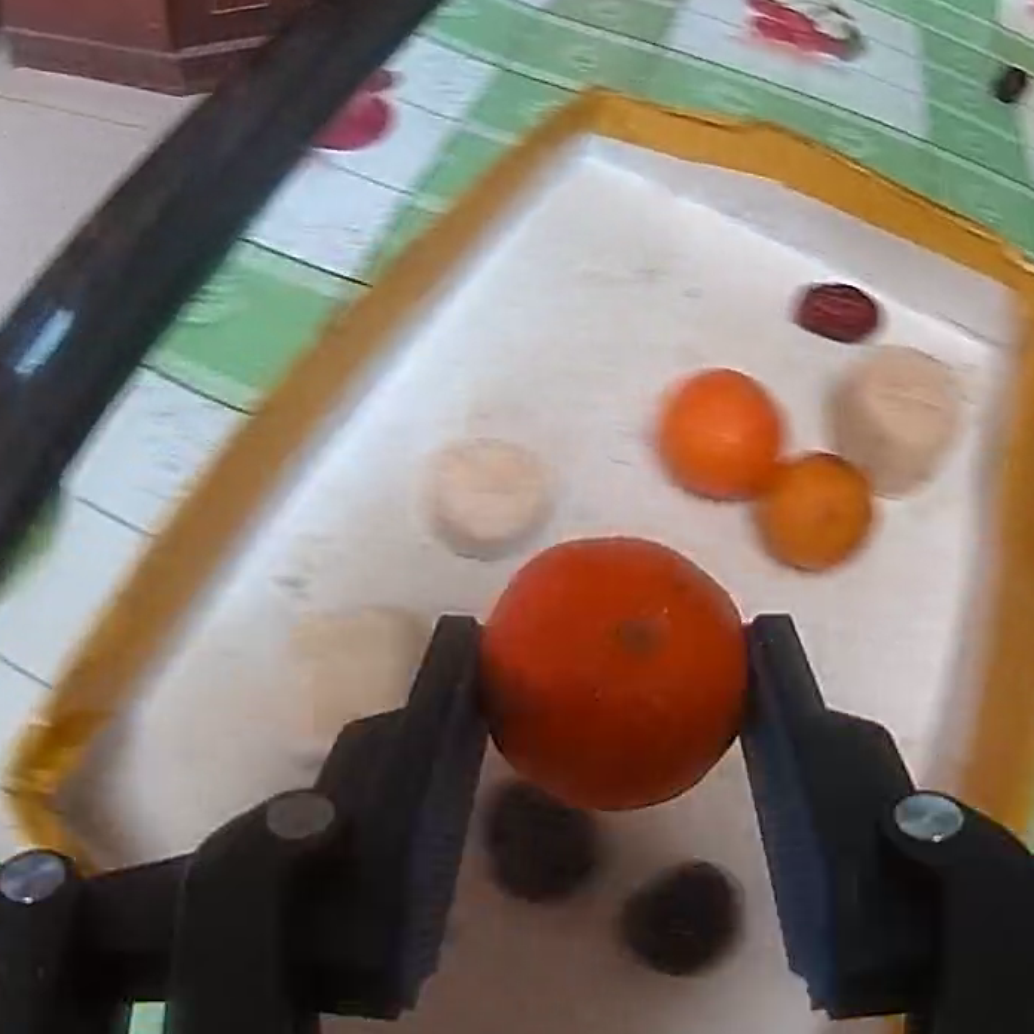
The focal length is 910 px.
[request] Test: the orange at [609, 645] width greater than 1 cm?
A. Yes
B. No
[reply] A
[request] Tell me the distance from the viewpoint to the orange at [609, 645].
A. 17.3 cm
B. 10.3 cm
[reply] B
